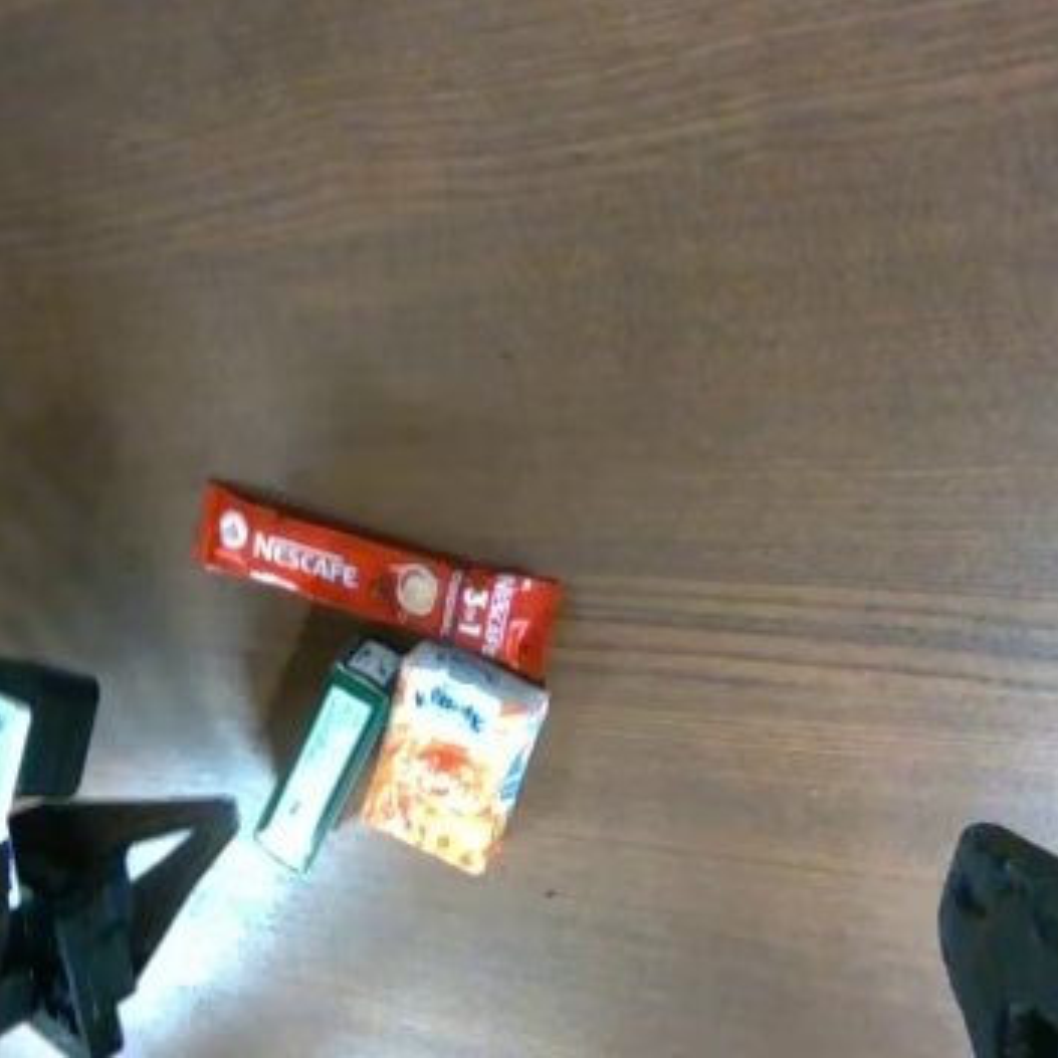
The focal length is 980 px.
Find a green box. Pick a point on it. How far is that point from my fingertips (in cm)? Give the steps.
Where the fingertips would meet: at (468, 871), depth ≈ 9.5 cm
Green box: at (342, 739), depth ≈ 36.6 cm
Ahead = object depth - fingertip depth = 36.6 - 9.5 = 27.1 cm
Right of the fingertips ≈ -4.8 cm
Down from the fingertips ≈ 5.0 cm
Straight-line distance = √(ahead² + right² + down²) = √(27.1² + (-4.8)² + 5.0²) = 28.0 cm
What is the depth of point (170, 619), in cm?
43.1
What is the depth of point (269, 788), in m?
0.429
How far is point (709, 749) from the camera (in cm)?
34.4
